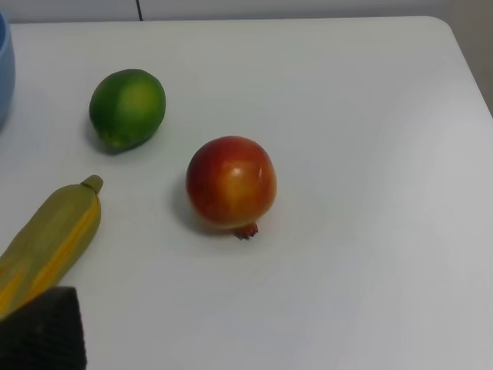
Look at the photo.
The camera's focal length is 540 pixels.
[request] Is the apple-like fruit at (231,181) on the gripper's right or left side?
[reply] Left
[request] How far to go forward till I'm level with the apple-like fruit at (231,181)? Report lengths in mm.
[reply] Approximately 301 millimetres
